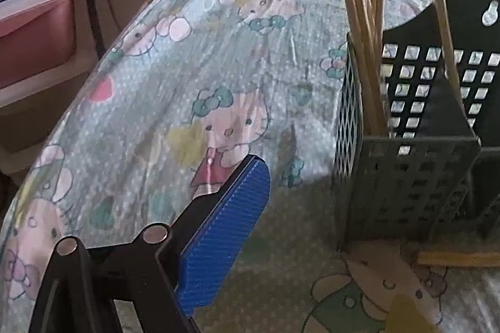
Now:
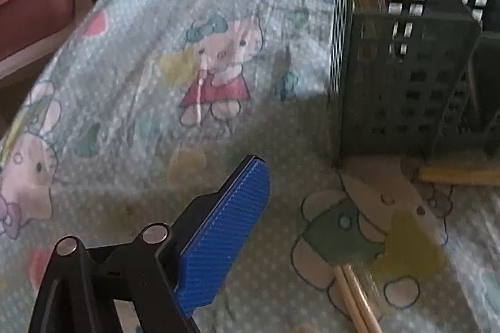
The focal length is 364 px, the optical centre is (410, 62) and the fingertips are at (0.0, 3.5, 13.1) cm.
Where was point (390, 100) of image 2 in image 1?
[393, 200]
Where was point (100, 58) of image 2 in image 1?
[108, 125]
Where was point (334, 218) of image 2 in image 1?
[339, 298]
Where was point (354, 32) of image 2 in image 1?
[363, 151]
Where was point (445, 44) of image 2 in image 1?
[445, 159]
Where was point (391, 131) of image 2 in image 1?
[392, 222]
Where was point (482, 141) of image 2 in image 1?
[476, 224]
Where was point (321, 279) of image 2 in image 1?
out of view
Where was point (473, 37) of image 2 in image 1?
[472, 154]
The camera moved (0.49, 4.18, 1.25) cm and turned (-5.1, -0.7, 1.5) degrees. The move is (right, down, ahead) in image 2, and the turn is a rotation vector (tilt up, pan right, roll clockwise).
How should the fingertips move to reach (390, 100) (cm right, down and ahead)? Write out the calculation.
In image 1: (393, 200)
Lens distortion: too large to triangulate
Depth by eye ~ 19.1 cm
Right of the camera = (x - centre x) * depth / focal length = (390 - 410) * 19.1 / 364 = -1.0 cm
Down from the camera = (y - centre y) * depth / focal length = (100 - 62) * 19.1 / 364 = 2.0 cm
Offset = (right, down, depth) - fingertips = (-1.0, 2.0, 19.1) - (0.0, 3.5, 13.1) = (-1.0, -1.5, 6.0) cm
Between the fingers? no
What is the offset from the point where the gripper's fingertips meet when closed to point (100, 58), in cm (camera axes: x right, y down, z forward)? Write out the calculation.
In image 1: (108, 125)
Lens distortion: too large to triangulate
Depth by eye ~ 21.1 cm
Right of the camera ~ -24.8 cm
Down from the camera ~ -0.3 cm
Offset = (right, down, depth) - fingertips = (-24.8, -0.3, 21.1) - (0.0, 3.5, 13.1) = (-24.8, -3.8, 8.0) cm
Between the fingers? no
